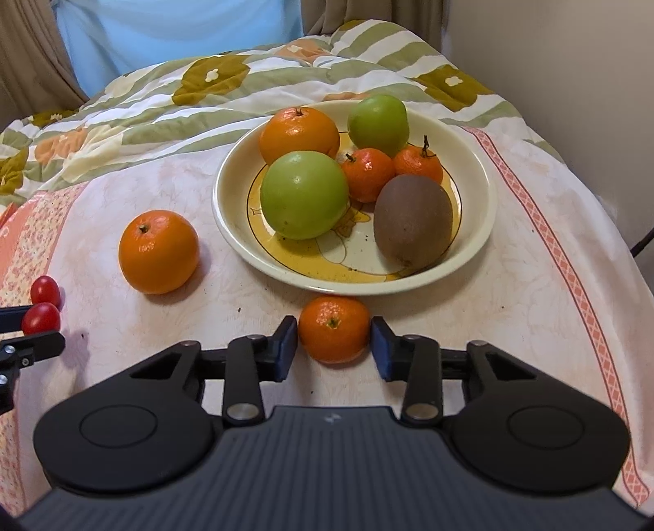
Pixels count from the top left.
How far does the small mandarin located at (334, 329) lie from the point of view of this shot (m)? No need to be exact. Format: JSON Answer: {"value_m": 0.14}
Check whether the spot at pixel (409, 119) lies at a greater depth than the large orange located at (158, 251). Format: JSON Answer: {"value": true}
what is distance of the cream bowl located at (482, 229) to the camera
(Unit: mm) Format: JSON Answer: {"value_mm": 164}
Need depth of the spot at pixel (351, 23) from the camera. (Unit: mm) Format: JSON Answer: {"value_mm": 889}
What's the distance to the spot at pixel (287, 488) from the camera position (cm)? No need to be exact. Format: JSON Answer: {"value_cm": 4}
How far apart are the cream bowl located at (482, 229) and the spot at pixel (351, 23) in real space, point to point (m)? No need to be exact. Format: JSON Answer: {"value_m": 1.10}
